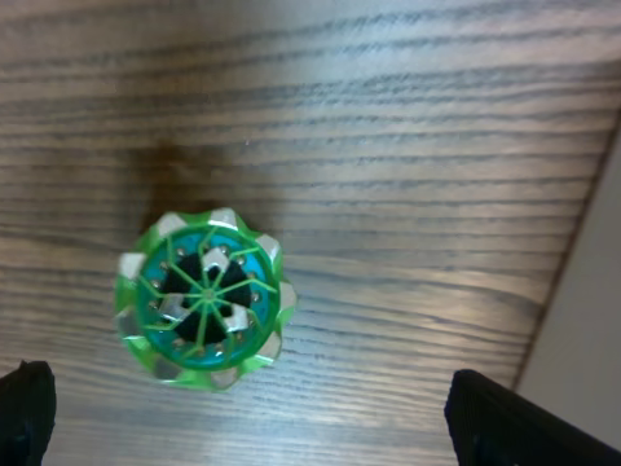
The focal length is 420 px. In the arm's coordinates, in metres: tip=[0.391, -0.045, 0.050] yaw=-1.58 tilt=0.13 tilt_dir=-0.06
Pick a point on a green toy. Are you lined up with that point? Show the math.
Green toy: at (205, 295)
Spot straight below the gripper: (250, 328)
Error right in the image ≈ -0.013 m
Error up in the image ≈ 0.010 m
Image right, in the arm's axes = (cos(yaw), sin(yaw)) = (cos(-1.58), sin(-1.58)) = (-0.009, -1.000)
Image up, in the arm's axes = (-sin(yaw), cos(yaw)) = (1.000, -0.009)
Move = error right * image right + error up * image up = -0.013 * (-0.009, -1.000) + 0.010 * (1.000, -0.009) = (0.010, 0.013) m
New position = tip + move = (0.391, -0.045) + (0.010, 0.013) = (0.401, -0.032) m
Distance to move = sqrt(0.010^2 + 0.013^2) = 0.016 m
Lined up (within 0.02 m)? 0.016 < 0.02, so yes
